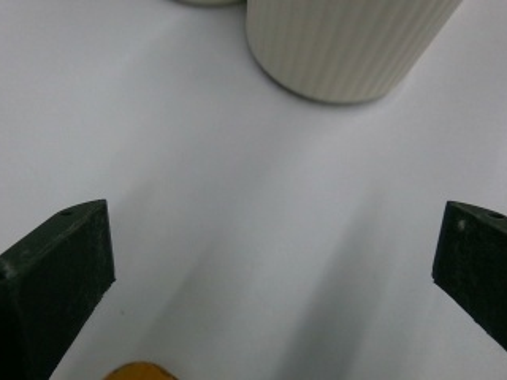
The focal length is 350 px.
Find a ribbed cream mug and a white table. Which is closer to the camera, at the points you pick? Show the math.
Ribbed cream mug: at (346, 41), depth: about 12.7 cm
White table: at (146, 143), depth: about 14.9 cm
Comparison: 12.7 < 14.9
Closer to the camera: ribbed cream mug
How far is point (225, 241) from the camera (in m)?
0.134
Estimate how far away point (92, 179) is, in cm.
14.0
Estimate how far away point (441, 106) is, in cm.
17.0
